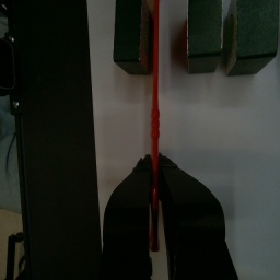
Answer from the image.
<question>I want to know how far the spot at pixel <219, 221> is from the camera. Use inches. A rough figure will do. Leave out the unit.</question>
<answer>3</answer>
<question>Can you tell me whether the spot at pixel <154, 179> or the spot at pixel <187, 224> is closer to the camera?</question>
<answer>spot at pixel <187, 224></answer>
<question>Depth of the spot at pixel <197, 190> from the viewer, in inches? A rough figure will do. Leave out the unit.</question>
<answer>3</answer>
